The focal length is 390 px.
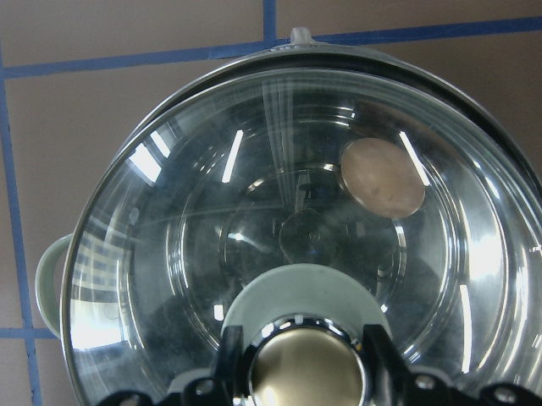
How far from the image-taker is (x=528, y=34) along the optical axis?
29.1 centimetres

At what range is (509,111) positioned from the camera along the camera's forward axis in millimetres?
298

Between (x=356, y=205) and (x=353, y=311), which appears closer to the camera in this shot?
(x=353, y=311)

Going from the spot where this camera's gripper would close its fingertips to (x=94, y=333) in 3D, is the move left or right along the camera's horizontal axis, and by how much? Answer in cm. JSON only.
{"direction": "left", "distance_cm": 10.5}

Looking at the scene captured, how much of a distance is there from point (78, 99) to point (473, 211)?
31.8cm

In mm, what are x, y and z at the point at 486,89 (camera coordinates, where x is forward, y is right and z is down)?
(298, 161, -85)

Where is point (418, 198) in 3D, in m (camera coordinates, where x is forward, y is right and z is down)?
(0.244, 0.089, -0.001)

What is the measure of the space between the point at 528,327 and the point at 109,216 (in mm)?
213

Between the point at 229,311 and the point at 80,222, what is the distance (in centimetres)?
8.8

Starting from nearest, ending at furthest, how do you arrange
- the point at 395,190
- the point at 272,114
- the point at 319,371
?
the point at 319,371, the point at 272,114, the point at 395,190

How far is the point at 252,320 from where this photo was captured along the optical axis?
0.148 metres

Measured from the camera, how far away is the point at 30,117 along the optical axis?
0.343m

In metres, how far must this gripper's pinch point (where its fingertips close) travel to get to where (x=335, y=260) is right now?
0.125

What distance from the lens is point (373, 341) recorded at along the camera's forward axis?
14.0 cm

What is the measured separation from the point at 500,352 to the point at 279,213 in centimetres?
15.3

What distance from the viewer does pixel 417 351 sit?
26.2 centimetres

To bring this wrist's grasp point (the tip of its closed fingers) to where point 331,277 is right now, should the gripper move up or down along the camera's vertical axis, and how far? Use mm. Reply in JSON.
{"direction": "up", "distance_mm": 29}

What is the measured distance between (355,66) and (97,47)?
0.250 meters

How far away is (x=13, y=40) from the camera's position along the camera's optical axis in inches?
13.30

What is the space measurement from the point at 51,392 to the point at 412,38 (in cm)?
44.7

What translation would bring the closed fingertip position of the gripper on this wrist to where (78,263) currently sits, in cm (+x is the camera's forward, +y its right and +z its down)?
(3.5, -10.9, -2.9)

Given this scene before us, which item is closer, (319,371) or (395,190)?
(319,371)

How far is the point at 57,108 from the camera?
33.9 centimetres

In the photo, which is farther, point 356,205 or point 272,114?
point 356,205

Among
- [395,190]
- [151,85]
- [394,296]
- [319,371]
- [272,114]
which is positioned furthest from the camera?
[151,85]

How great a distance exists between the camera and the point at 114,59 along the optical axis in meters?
0.329

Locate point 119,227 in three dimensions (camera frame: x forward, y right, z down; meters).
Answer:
(0.213, -0.085, 0.015)
